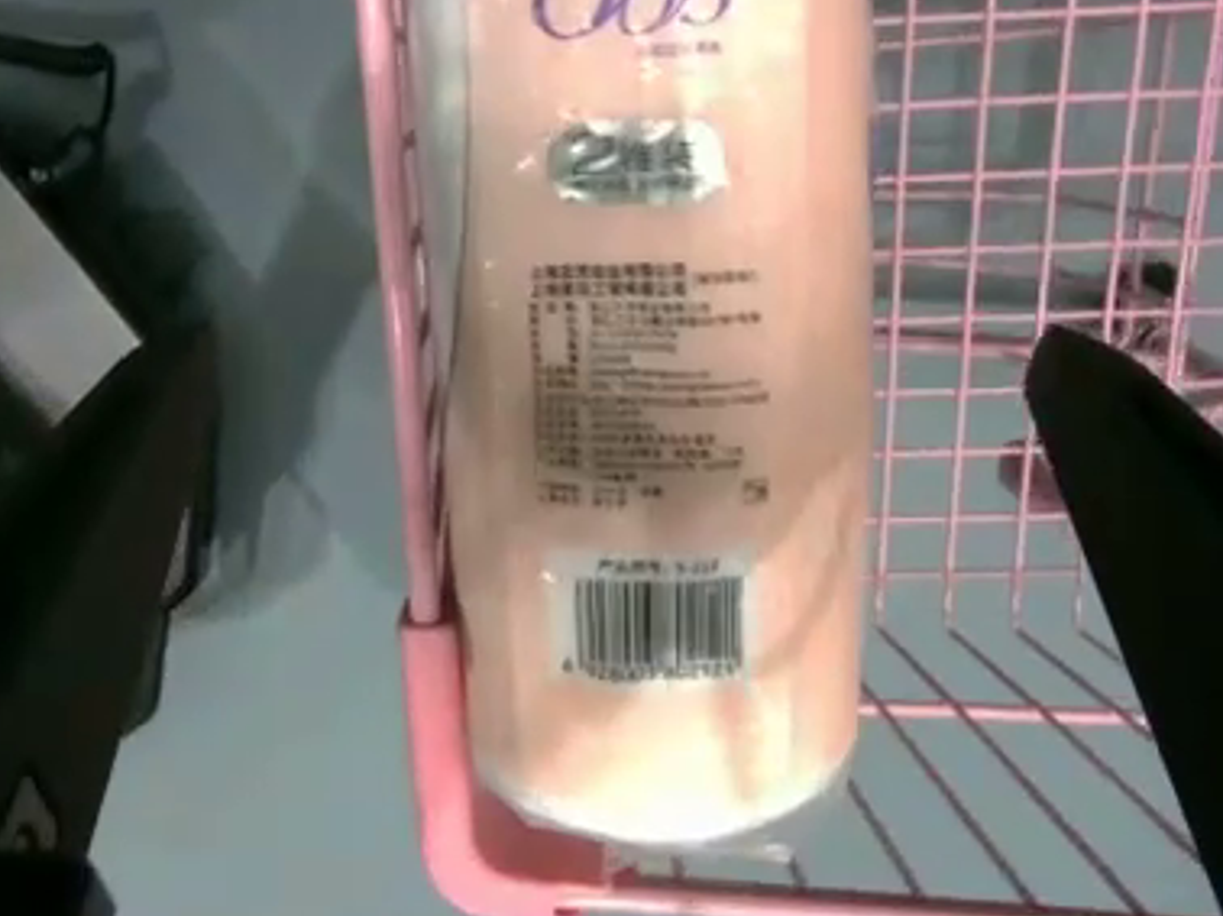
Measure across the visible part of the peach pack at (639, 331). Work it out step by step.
Real size ~ 7.2 cm
Edge pixels: (456, 334), (863, 328)
Size in pixels = sqrt((863 - 456)**2 + (334 - 328)**2) = 407 px
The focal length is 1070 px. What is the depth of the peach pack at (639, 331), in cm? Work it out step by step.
Depth = focal length * real size / size in pixels = 1070 * 7.2 / 407 = 18.9 cm
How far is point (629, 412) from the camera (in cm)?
18.2
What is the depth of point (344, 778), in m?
1.14
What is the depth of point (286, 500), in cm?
102.0
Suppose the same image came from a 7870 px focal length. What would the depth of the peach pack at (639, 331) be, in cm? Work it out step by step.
Depth = focal length * real size / size in pixels = 7870 * 7.2 / 407 = 139.2 cm
